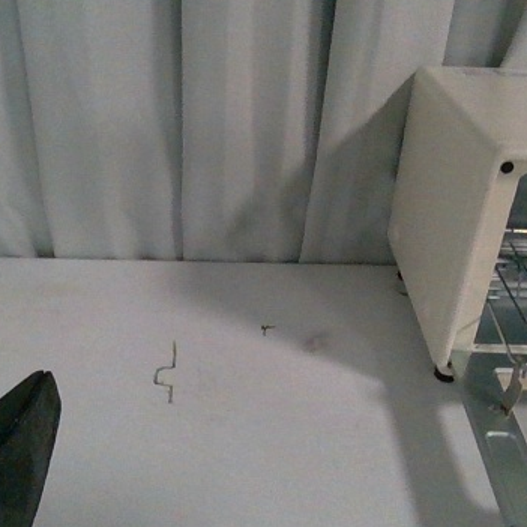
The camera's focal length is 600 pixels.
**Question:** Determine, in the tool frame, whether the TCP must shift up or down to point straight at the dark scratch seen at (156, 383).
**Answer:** To aim directly at the dark scratch seen at (156, 383), the end effector must shift, in its own frame, down.

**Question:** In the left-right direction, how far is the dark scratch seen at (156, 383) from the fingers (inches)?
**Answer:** The off-center distance of the dark scratch seen at (156, 383) from the gripper centerline is 2.7in to the left.

